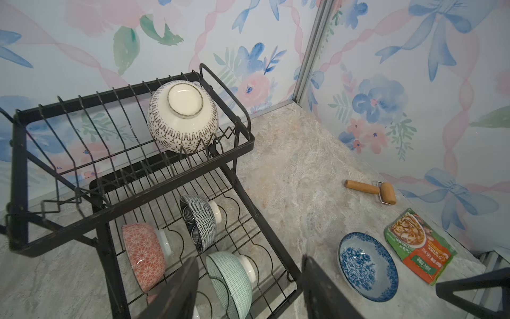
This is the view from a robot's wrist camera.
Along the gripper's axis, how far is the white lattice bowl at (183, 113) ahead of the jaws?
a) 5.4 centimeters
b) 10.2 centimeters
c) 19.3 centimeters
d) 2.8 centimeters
c
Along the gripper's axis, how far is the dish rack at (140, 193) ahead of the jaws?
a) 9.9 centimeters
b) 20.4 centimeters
a
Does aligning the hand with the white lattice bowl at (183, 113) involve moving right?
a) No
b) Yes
a
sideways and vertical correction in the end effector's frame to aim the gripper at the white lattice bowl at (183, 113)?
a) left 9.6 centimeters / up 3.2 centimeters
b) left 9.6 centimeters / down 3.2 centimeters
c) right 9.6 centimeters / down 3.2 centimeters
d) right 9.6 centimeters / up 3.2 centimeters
a
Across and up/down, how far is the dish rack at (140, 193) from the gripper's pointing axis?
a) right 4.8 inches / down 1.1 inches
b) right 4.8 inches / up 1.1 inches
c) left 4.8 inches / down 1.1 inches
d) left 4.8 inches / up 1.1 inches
c
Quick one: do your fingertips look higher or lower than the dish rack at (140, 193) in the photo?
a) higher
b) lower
b
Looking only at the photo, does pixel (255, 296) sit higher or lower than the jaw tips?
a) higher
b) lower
b
